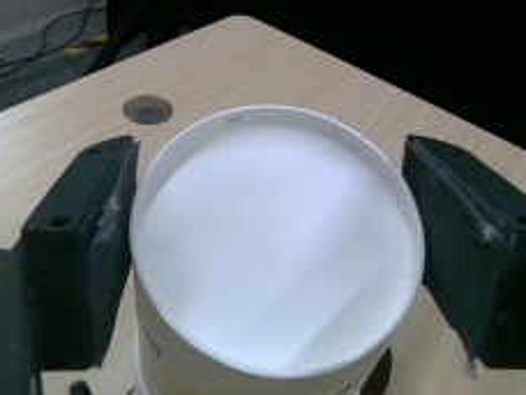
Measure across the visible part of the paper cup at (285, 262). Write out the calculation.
Physical span ≈ 4.7 cm
Endpoints: (134, 261), (422, 264)
Apparent span = √((422 − 134)² + (264 − 261)²) = 288 px
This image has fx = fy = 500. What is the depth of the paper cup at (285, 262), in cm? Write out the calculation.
Distance from the camera = focal length × physical span / apparent span = 500 × 4.7 / 288 = 8.2 cm
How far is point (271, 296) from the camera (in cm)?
8.1
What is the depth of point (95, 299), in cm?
7.4
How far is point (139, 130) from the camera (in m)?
0.472
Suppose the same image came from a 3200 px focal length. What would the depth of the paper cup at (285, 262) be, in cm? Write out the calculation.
Distance from the camera = focal length × physical span / apparent span = 3200 × 4.7 / 288 = 52.2 cm
